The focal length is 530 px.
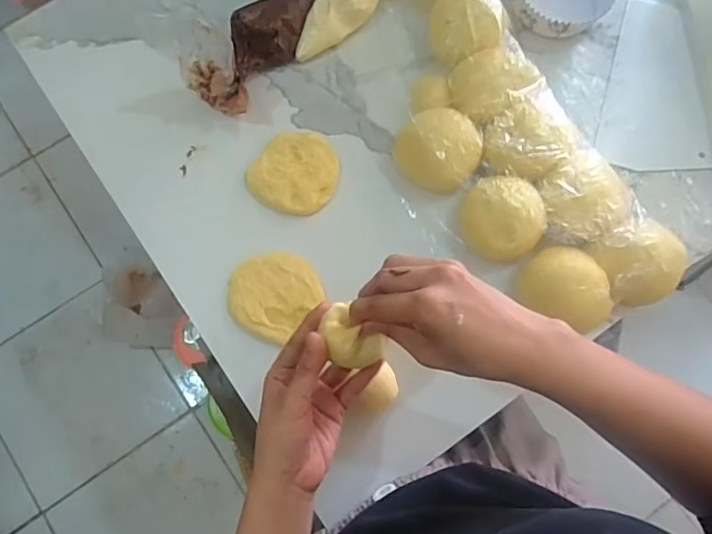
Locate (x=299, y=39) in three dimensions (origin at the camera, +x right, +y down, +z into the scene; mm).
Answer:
(-57, -225, 527)

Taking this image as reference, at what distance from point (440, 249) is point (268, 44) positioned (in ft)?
0.84

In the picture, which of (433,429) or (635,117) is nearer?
(433,429)

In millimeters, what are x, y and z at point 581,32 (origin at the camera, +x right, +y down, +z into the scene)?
(229, -239, 560)

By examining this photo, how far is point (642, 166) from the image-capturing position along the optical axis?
1.749 ft

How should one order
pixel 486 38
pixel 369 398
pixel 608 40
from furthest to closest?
pixel 608 40 > pixel 486 38 > pixel 369 398

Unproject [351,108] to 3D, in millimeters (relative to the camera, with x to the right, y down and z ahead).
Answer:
(-5, -157, 531)

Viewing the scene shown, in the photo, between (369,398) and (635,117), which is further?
(635,117)

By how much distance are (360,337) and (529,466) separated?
219 mm

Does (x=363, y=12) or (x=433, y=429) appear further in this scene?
(x=363, y=12)

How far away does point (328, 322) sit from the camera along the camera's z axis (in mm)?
357

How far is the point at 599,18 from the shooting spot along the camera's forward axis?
563mm

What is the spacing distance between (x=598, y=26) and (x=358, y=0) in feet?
0.82

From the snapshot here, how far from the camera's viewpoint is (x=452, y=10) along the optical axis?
509 mm

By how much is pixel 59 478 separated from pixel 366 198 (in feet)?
3.95

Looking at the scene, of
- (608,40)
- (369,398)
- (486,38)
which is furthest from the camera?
(608,40)

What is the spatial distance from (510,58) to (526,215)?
0.15m

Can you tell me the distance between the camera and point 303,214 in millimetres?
495

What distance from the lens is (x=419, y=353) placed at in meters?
0.34

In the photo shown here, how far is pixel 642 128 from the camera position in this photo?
54.1 centimetres

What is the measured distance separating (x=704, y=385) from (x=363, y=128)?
1.21 m

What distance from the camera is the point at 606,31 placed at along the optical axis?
22.20 inches

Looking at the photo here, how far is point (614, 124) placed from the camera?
54.1 centimetres
